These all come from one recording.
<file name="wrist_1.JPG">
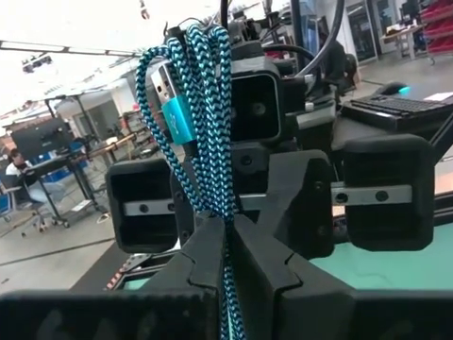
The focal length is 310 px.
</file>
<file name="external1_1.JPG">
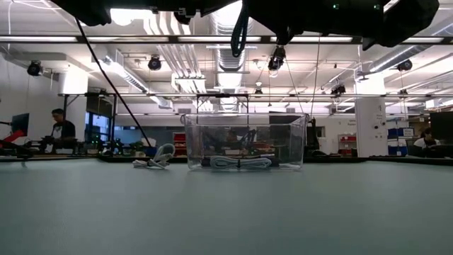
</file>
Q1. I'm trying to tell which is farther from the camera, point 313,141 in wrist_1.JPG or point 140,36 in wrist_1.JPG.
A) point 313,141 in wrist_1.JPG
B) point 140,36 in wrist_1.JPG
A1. B)

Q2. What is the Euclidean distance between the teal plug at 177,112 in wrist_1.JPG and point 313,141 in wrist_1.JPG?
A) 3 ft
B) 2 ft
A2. A)

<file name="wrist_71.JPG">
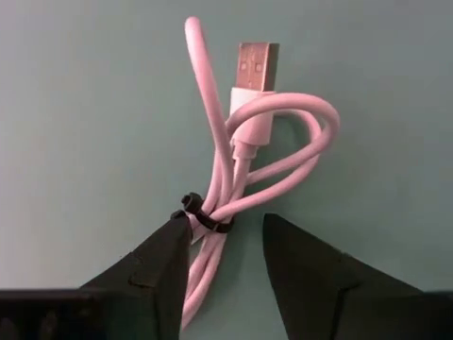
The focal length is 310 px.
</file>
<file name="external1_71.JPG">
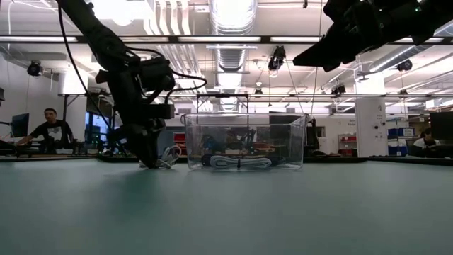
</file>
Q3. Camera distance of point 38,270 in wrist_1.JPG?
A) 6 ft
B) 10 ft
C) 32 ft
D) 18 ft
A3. B)

